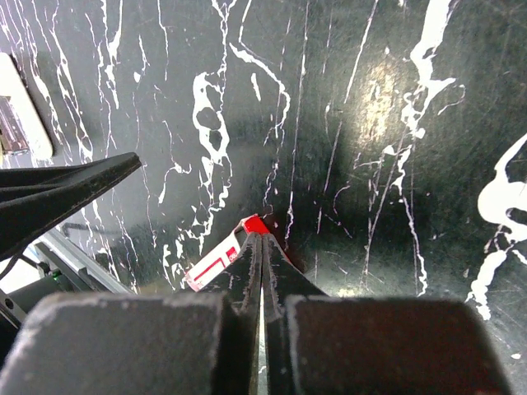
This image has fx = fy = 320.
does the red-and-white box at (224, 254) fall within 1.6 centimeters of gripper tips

no

